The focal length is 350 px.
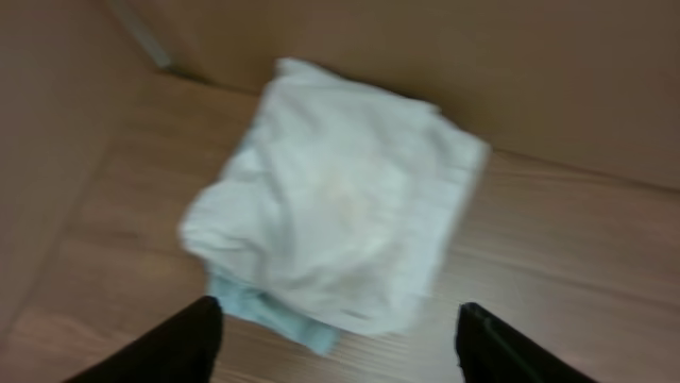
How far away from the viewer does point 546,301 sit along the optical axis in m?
0.442

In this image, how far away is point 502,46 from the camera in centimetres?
31.9

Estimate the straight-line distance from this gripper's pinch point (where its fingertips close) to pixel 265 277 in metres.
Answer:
0.281

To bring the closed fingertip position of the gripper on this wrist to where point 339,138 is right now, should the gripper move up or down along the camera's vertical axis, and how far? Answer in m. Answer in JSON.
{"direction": "up", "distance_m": 0.092}

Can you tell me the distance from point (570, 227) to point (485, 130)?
0.181 m

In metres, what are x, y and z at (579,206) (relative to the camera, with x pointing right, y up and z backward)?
(0.338, -0.021, -0.487)

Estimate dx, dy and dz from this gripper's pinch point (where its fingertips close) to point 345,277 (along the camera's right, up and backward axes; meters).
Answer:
(0.005, -0.056, -0.270)

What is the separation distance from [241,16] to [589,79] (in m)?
0.362

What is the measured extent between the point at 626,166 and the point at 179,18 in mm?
608

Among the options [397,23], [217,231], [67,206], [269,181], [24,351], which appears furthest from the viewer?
[67,206]

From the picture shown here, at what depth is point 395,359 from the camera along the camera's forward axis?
418 mm

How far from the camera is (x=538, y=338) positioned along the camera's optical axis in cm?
42.7

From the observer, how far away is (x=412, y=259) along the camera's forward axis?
15.50 inches

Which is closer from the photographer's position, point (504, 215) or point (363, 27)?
point (363, 27)

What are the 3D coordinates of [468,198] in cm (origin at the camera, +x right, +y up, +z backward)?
(17.9, -0.9, -49.0)

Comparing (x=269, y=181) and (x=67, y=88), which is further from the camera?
(x=67, y=88)

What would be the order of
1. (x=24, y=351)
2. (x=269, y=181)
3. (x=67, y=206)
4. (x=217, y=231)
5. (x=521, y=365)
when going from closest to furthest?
(x=521, y=365), (x=217, y=231), (x=269, y=181), (x=24, y=351), (x=67, y=206)

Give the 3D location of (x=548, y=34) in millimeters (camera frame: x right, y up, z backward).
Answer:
(178, 135, -294)

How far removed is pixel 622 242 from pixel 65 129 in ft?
2.480

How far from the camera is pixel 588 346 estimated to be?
1.391 feet

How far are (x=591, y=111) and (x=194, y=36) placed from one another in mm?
477

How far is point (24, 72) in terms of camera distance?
0.372 meters

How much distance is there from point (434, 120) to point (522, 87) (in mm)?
97

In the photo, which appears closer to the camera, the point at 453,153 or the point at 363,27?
the point at 363,27

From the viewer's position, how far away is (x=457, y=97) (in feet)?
1.348

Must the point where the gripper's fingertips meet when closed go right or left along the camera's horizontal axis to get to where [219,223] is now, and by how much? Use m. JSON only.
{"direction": "left", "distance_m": 0.124}

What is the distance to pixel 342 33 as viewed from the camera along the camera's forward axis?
0.357 m
